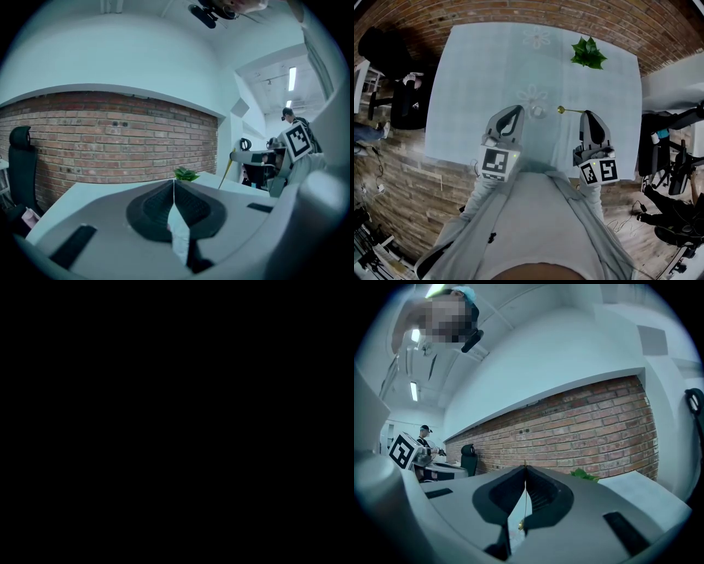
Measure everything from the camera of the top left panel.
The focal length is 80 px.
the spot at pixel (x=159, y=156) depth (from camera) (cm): 65.7
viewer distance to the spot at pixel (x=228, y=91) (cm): 86.1
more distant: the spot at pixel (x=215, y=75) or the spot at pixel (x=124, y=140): spot at pixel (x=215, y=75)
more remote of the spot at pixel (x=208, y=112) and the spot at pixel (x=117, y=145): spot at pixel (x=208, y=112)
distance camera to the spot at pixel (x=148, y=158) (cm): 61.6
